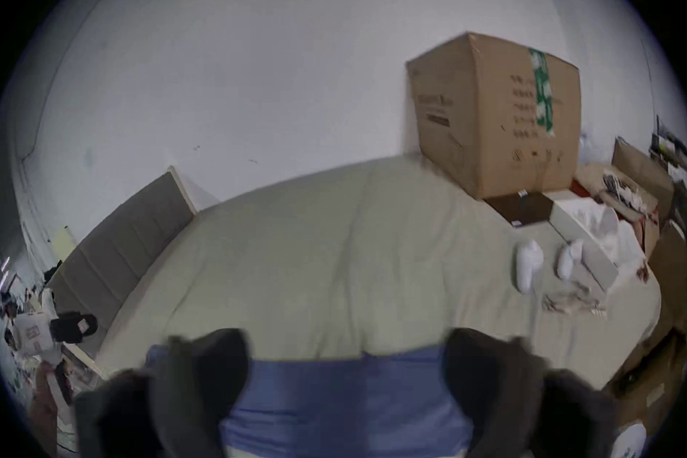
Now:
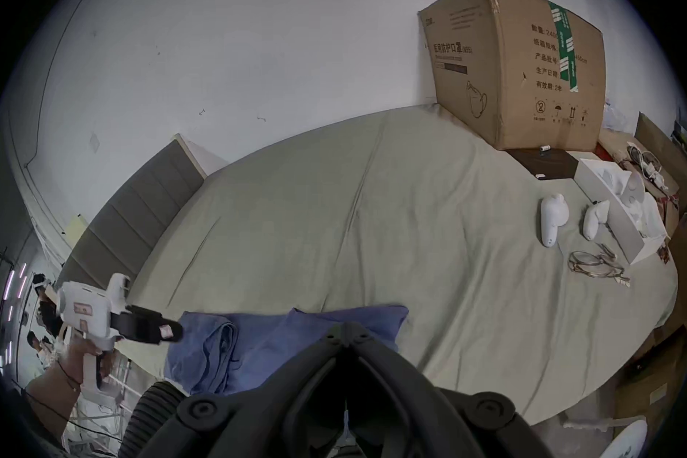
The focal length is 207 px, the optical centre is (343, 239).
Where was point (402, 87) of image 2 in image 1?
[388, 136]
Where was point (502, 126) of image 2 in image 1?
[480, 176]
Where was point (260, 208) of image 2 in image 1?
[252, 254]
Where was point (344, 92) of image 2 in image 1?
[334, 140]
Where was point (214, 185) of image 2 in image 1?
[204, 223]
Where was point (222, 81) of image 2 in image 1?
[219, 119]
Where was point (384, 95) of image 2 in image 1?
[371, 144]
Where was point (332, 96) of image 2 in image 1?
[323, 144]
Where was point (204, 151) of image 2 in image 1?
[196, 186]
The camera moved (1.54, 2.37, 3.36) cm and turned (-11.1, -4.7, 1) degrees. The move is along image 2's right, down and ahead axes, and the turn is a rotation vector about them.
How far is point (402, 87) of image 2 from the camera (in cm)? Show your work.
Match in image 1: (388, 136)
Lens distortion: too large to triangulate
Depth by eye ≈ 82.3 cm
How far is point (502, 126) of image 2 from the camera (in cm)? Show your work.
Match in image 1: (480, 176)
Lens distortion: too large to triangulate
Depth by eye ≈ 40.2 cm
